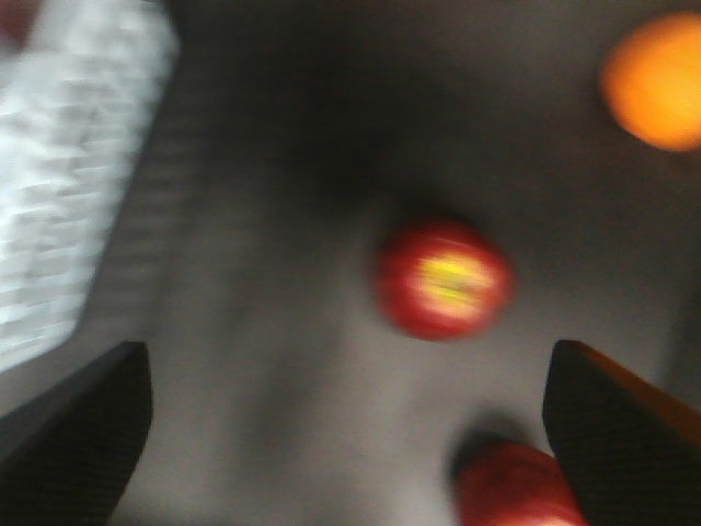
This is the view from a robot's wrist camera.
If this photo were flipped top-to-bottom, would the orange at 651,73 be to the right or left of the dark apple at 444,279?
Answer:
Right
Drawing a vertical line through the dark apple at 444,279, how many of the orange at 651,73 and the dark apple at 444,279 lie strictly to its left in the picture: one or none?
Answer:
None
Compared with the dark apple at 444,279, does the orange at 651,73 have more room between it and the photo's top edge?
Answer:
No
